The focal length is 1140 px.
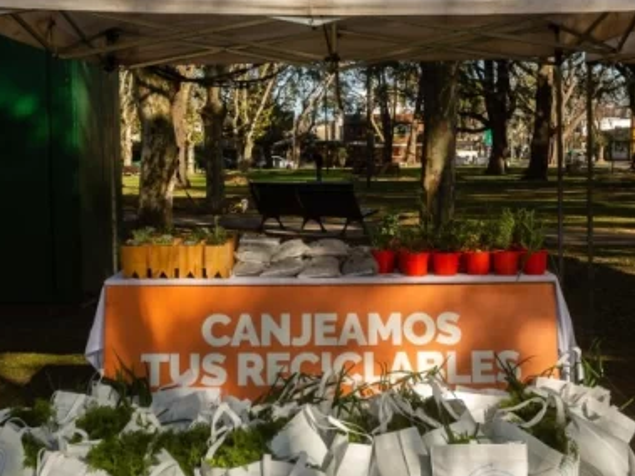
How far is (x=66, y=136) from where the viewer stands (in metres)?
10.0

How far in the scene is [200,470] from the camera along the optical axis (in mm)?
4874

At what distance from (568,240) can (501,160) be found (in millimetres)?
37336

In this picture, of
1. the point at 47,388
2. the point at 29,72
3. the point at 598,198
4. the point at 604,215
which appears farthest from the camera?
the point at 598,198

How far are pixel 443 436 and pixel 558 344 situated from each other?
1.56m

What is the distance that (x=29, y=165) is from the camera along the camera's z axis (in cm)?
1001

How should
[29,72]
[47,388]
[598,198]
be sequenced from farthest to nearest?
[598,198] → [29,72] → [47,388]

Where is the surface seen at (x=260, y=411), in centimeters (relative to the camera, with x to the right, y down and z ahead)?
(-27, 82, 542)

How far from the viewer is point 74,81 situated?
10089 millimetres

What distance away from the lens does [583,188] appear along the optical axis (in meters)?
36.1

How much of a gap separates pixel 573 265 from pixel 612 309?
2812mm

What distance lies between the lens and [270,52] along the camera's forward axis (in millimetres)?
7737

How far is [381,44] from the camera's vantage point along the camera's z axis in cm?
783

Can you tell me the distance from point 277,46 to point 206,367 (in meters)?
2.41

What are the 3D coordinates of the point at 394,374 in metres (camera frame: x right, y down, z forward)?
(0.42, 0.75, 6.28)

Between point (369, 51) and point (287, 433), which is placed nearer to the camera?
point (287, 433)

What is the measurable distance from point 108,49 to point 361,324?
246 centimetres

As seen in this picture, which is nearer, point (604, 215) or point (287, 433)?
point (287, 433)

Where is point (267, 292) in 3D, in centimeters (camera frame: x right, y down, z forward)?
(-28, 30, 633)

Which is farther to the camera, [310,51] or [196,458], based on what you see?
[310,51]

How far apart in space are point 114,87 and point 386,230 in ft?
18.5

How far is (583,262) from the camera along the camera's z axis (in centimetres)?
1375

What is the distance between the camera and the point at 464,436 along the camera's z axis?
496cm
